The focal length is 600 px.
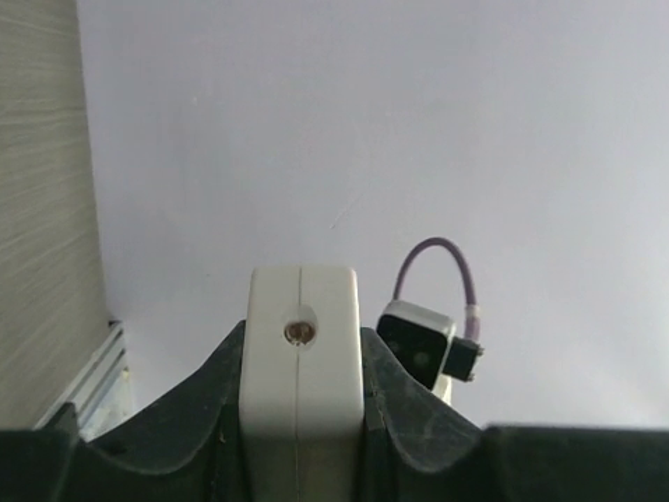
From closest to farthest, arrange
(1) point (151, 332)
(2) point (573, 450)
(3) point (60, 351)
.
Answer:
(2) point (573, 450) < (3) point (60, 351) < (1) point (151, 332)

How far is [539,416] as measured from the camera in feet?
3.039

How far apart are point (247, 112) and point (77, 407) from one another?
416 millimetres

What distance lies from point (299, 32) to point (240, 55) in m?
0.079

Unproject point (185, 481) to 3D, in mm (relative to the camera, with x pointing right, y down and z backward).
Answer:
(-15, 23, -60)

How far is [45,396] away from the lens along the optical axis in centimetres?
59.9

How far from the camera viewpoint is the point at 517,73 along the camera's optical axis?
795 mm

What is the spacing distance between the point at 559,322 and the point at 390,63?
0.443 metres

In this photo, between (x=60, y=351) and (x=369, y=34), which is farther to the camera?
(x=369, y=34)

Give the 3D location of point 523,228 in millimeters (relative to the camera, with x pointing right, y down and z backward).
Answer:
(262, -31, -850)

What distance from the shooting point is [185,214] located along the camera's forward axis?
0.809m

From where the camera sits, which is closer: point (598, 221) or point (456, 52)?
point (456, 52)

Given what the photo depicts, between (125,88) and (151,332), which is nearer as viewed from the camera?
(125,88)

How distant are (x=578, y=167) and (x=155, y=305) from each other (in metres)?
0.614

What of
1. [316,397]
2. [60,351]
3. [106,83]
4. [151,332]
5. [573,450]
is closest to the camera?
[573,450]

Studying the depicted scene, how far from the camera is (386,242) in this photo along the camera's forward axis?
33.13 inches

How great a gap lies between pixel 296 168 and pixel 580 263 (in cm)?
42.5

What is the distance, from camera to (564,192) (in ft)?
2.757

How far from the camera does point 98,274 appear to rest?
77.3cm

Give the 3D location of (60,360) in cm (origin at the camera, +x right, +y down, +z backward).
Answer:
(-29.9, 11.9, -64.3)

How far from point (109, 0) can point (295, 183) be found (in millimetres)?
322

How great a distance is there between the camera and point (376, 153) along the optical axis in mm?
809

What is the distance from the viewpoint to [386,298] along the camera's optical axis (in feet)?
2.826
